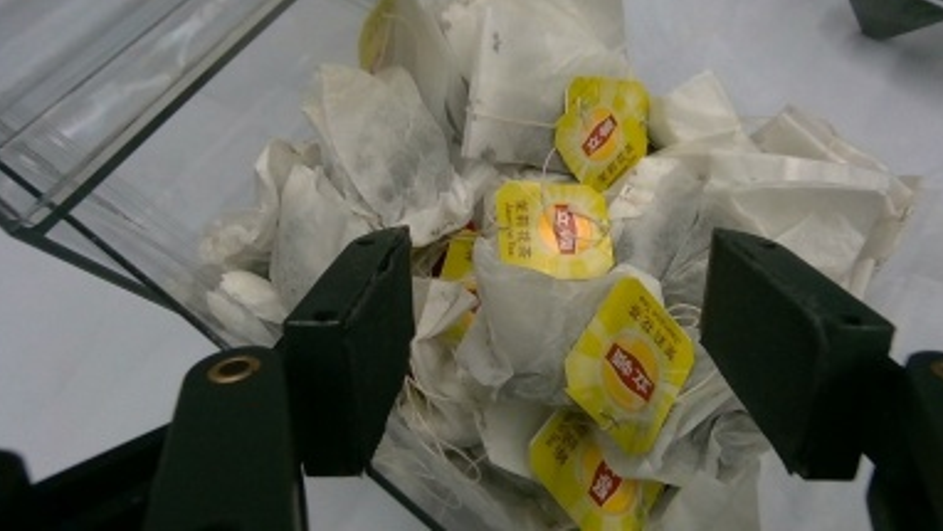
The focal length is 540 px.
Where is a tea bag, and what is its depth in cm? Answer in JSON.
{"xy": [238, 235], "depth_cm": 15.3}
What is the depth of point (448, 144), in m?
0.15
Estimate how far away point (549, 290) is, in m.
0.11
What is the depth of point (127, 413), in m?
0.18
